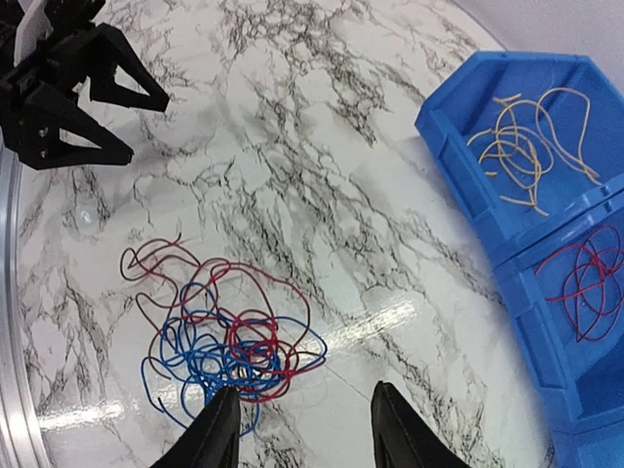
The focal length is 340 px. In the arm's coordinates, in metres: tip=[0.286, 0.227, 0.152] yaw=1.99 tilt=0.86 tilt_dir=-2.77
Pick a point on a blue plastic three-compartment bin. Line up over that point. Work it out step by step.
Blue plastic three-compartment bin: at (566, 387)
Spot straight below the gripper: (294, 382)
Offset right in the picture ≈ 0.199 m
Offset up in the picture ≈ -0.027 m
Picture right, in the arm's axes = (cos(yaw), sin(yaw)) = (cos(1.99), sin(1.99)) = (-0.407, 0.913)
Picture up, in the arm's axes = (-sin(yaw), cos(yaw)) = (-0.913, -0.407)
Move = offset right · picture right + offset up · picture up = 0.199 · (-0.407, 0.913) + (-0.027) · (-0.913, -0.407) = (-0.056, 0.193) m
New position = tip + move = (0.286, 0.227) + (-0.056, 0.193) = (0.230, 0.420) m
Distance to move = √((-0.056)² + 0.193²) = 0.201 m
Lined up before the move (within 0.02 m)? 0.201 ≥ 0.02, so no
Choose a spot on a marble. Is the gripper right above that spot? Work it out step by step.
Marble: at (287, 161)
Spot straight below the gripper: (294, 382)
Offset right in the picture ≈ -0.007 m
Offset up in the picture ≈ 0.191 m
Picture right, in the arm's axes = (cos(yaw), sin(yaw)) = (cos(1.99), sin(1.99)) = (-0.407, 0.913)
Picture up, in the arm's axes = (-sin(yaw), cos(yaw)) = (-0.913, -0.407)
Move = offset right · picture right + offset up · picture up = -0.007 · (-0.407, 0.913) + 0.191 · (-0.913, -0.407) = (-0.172, -0.084) m
New position = tip + move = (0.286, 0.227) + (-0.172, -0.084) = (0.114, 0.143) m
Distance to move = √((-0.172)² + (-0.084)²) = 0.191 m
Lined up (within 0.02 m)? 0.191 ≥ 0.02, so no
